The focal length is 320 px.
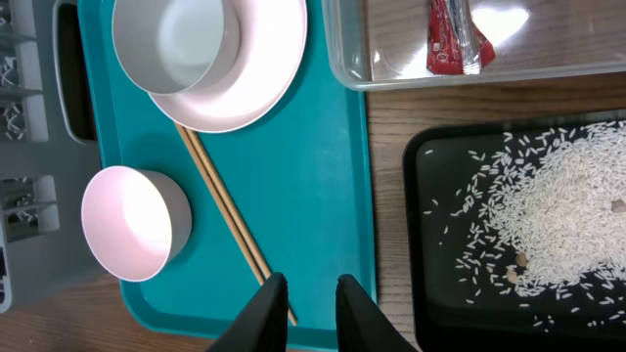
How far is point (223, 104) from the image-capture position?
315 millimetres

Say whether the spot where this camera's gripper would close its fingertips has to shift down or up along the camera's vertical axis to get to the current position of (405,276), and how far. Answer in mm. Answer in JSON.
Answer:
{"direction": "down", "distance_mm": 58}

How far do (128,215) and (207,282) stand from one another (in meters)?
0.122

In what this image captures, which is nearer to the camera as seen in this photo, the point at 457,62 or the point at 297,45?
the point at 457,62

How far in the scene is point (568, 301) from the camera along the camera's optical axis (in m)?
0.250

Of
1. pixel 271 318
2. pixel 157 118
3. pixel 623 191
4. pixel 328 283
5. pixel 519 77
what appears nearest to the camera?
pixel 271 318

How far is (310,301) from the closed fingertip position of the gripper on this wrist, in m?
0.243

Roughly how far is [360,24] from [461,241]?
7.95 inches

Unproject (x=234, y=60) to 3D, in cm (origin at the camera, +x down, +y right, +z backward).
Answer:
(-10.8, -7.1, -29.8)

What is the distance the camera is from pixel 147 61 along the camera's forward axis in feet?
1.023

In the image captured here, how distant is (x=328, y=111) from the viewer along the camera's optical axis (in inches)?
11.43

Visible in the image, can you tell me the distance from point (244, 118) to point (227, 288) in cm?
18.7

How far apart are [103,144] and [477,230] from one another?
0.397 m

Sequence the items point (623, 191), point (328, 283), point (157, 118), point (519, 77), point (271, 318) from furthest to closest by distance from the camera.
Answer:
point (157, 118) → point (328, 283) → point (623, 191) → point (519, 77) → point (271, 318)

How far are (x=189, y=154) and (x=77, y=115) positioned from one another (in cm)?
14.3

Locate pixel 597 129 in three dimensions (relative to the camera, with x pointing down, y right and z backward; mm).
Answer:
(-33, 211, -231)

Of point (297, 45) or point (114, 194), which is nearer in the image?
point (297, 45)

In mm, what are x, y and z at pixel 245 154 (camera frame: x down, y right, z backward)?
(-20, -65, -320)

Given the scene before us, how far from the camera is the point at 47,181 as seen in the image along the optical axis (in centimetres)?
33.2

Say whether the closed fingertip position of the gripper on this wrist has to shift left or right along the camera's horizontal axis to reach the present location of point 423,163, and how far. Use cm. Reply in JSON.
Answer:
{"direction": "right", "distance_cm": 9.7}

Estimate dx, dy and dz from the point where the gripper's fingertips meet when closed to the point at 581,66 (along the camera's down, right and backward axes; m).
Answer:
(-0.090, 0.137, -0.064)

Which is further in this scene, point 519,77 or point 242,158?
point 242,158

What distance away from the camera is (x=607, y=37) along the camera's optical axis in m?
0.224

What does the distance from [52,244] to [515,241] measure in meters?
0.449

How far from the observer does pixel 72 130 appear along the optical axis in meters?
0.352

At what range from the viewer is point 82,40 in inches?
13.68

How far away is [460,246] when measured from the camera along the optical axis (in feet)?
0.885
